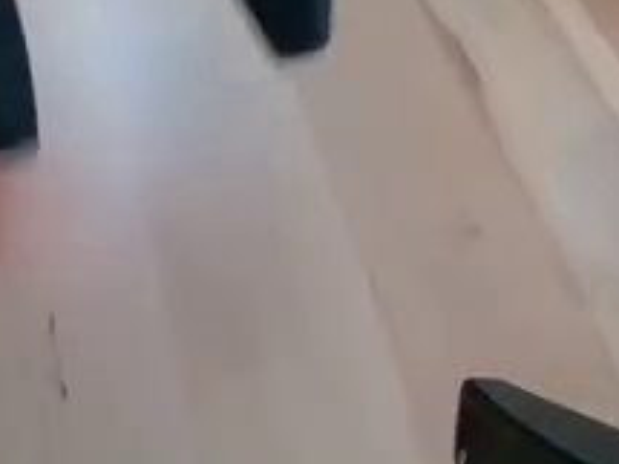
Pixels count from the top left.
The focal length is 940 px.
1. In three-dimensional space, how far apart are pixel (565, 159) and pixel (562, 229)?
25 millimeters
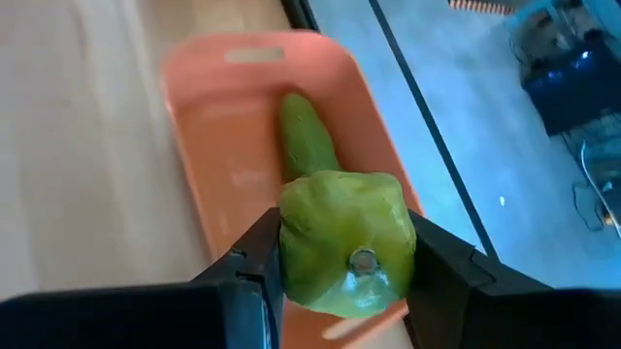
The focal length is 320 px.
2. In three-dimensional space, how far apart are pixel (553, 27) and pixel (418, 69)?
1347 millimeters
